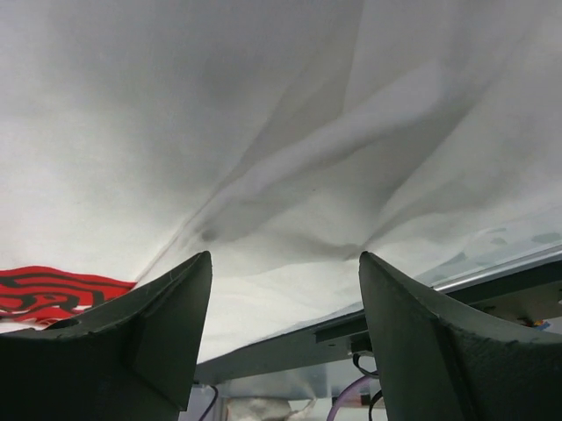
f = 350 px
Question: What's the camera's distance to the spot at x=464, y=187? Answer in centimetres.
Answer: 12.3 centimetres.

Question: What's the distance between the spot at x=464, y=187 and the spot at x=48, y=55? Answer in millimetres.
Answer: 129 millimetres.

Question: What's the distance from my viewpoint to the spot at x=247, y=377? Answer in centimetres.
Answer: 57.4 centimetres.

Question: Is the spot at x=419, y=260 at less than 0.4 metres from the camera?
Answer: Yep.

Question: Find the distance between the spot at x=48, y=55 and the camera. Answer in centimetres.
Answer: 7.9 centimetres.

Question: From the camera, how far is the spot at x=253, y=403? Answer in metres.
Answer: 0.858 metres.

